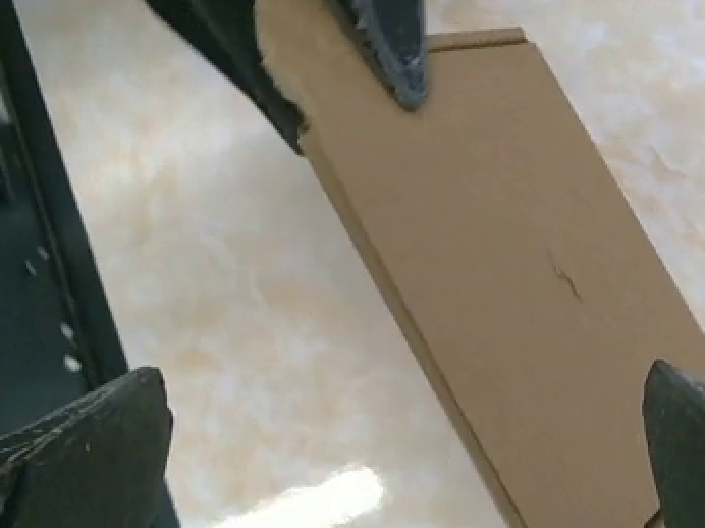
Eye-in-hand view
When the spot at 532,451 and the spot at 329,400 are compared by camera distance, the farther is the spot at 329,400.
Measured point to point, the spot at 377,127 and the spot at 104,266 are 224 mm apart.
The camera's distance to the spot at 276,190 comes out to 433 mm.
The spot at 377,127 is at a depth of 242 mm.
Relative to the camera, the spot at 104,266 sits at a depth of 417 mm.
